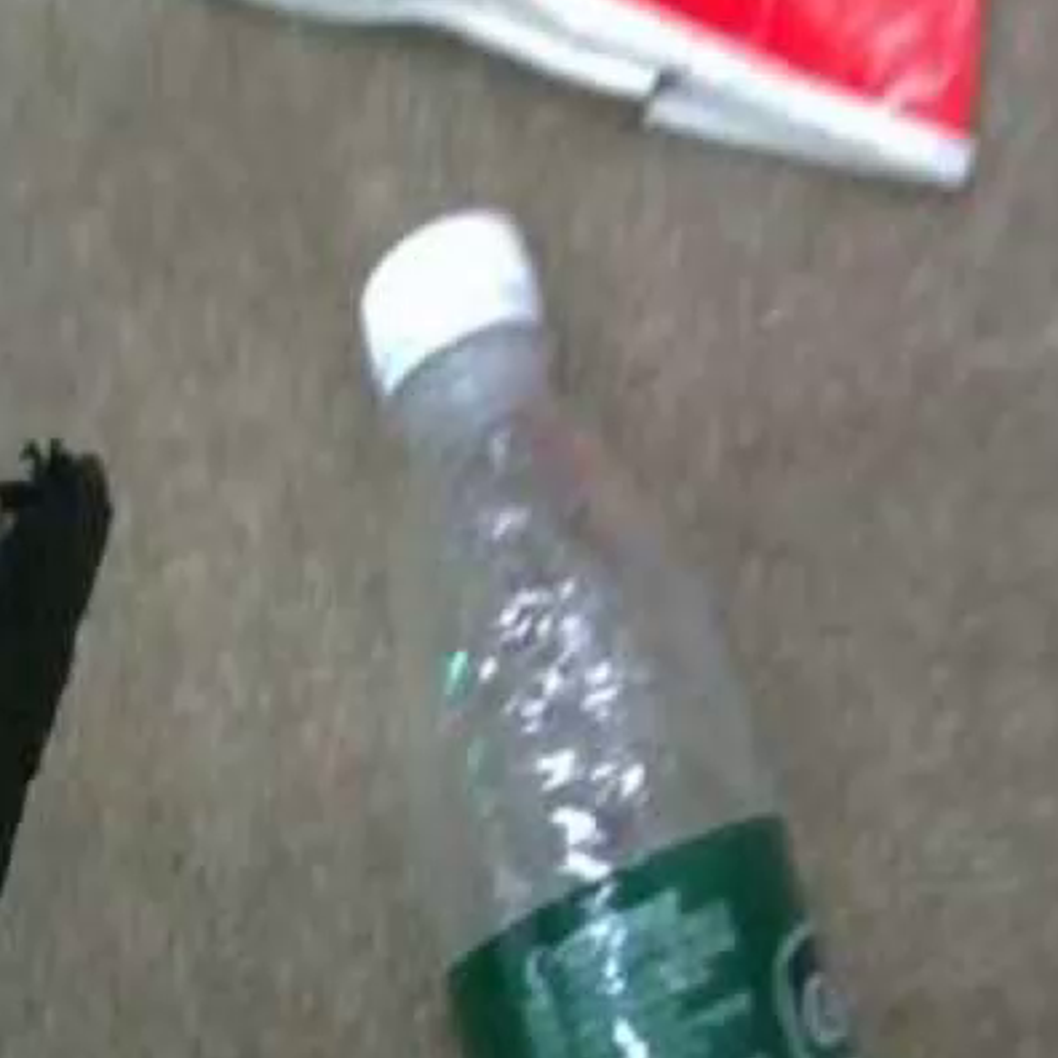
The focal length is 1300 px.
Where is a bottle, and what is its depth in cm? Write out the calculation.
Location: (610, 850)
Endpoints: (448, 827), (751, 750)
Size in pixels = sqrt((751 - 448)**2 + (827 - 750)**2) = 313 px
Actual size ~ 5.3 cm
Distance = focal length * actual size / size in pixels = 1300 * 5.3 / 313 = 22.0 cm
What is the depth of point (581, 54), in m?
0.277
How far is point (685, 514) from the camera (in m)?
0.268
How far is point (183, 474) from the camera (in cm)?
27.6
